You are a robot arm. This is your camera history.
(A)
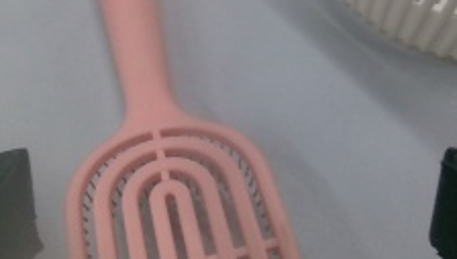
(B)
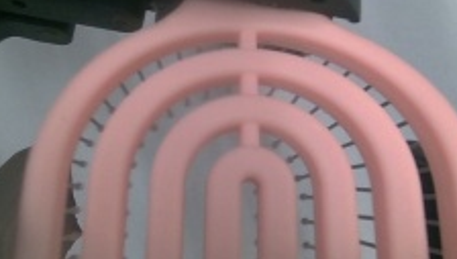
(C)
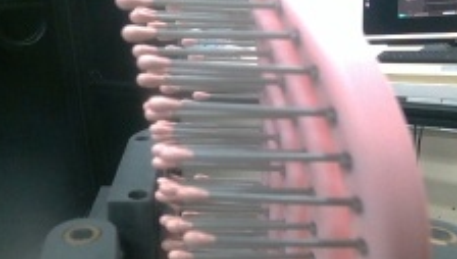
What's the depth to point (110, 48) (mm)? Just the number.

1358

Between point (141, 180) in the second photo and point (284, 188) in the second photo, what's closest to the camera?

point (284, 188) in the second photo

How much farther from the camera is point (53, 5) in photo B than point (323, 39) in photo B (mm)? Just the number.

22

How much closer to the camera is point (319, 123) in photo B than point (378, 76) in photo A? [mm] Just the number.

138

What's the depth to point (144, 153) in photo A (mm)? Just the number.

164

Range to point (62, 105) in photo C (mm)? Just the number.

1509

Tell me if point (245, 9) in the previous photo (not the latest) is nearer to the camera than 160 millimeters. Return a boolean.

True

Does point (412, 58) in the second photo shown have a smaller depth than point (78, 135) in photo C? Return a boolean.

True

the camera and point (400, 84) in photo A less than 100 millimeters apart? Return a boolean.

False

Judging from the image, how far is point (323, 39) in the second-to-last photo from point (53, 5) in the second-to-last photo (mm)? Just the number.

61

